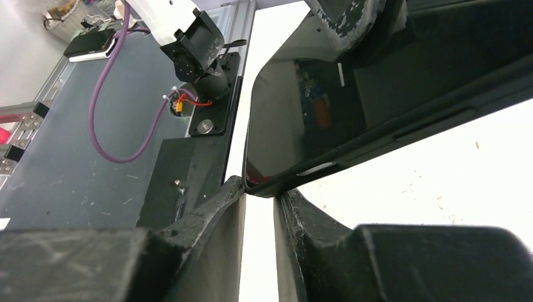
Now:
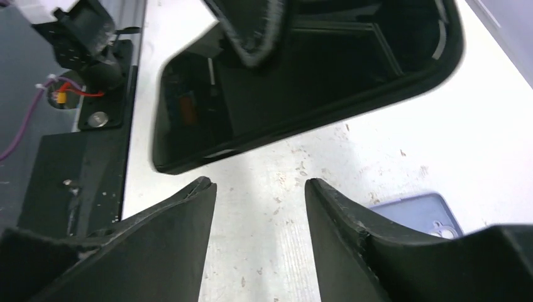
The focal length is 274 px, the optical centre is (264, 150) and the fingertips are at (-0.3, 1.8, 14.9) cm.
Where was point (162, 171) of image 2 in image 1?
[249, 193]
